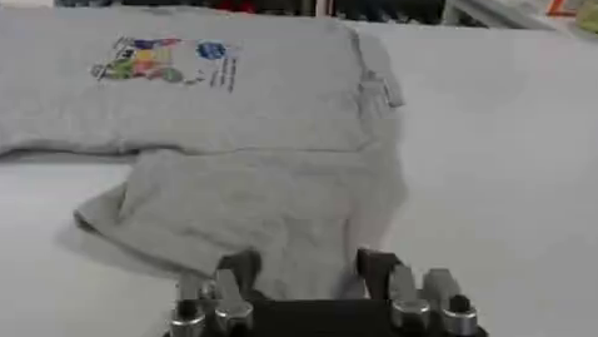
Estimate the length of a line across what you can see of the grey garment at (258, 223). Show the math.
Physical size ≈ 15.5 cm
Edge pixels: (93, 228), (367, 221)
Size in the image = √((367 − 93)² + (228 − 221)²) = 274 px
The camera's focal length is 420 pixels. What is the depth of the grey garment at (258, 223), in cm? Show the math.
Depth = focal length × physical size ÷ size in the image = 420 × 15.5 ÷ 274 = 23.8 cm
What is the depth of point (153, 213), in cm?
23.7
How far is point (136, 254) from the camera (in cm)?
21.5
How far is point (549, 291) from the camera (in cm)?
22.0
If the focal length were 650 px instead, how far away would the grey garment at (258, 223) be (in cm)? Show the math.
Depth = focal length × physical size ÷ size in the image = 650 × 15.5 ÷ 274 = 36.8 cm
